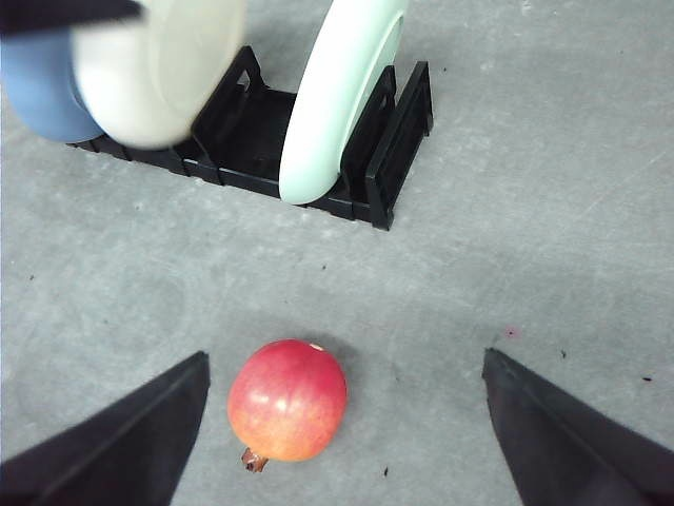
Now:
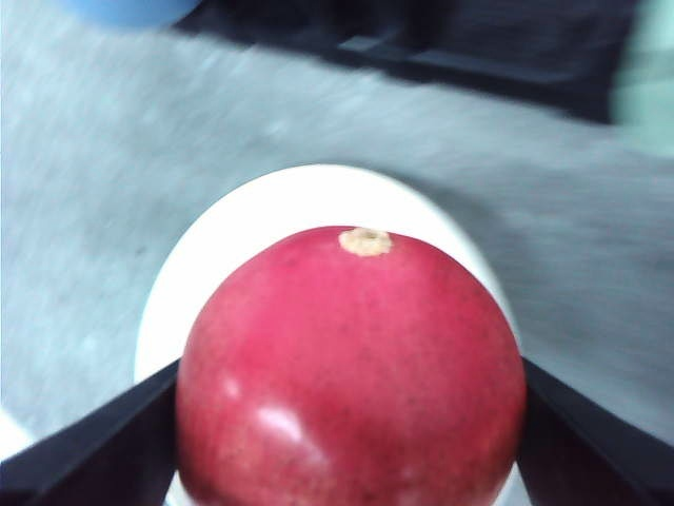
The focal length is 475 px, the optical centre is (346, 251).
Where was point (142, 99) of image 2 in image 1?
[55, 185]
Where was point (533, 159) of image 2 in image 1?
[272, 221]
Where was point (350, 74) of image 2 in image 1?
[188, 177]
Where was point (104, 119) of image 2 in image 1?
[25, 196]
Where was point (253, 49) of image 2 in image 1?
[134, 161]
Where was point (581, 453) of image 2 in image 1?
on the gripper
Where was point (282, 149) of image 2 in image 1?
[142, 214]
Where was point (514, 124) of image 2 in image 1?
[265, 205]
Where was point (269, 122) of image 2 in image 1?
[136, 200]
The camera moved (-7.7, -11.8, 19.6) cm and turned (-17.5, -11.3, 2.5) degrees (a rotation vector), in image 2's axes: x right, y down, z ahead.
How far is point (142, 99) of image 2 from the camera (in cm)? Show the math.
In image 1: (55, 185)
Lens distortion: small
With the camera's turn undone = (55, 185) rotated by (17.5, 11.3, -2.5) degrees = (148, 51)
Parallax in y = 51 - 99 = -48 px
Pixels from centre = 51 - 251 = -200 px
Depth = (focal length × move down - pixels from centre × move ahead) / parallax = (475 × (-11.8) - (-200) × 19.6) / (-48) = (-5605 - (-3920)) / (-48) = -1685 / (-48) = 35.1 cm
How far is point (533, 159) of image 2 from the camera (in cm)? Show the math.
In image 1: (272, 221)
Lens distortion: small
With the camera's turn undone = (272, 221) rotated by (17.5, 11.3, -2.5) degrees = (361, 70)
Parallax in x = 361 - 533 = -172 px
Pixels from centre = 361 - 346 = 15 px
Depth = (focal length × move right - pixels from centre × move ahead) / parallax = (475 × (-7.7) - 15 × 19.6) / (-172) = (-3657.5 - 294) / (-172) = -3951.5 / (-172) = 23.0 cm
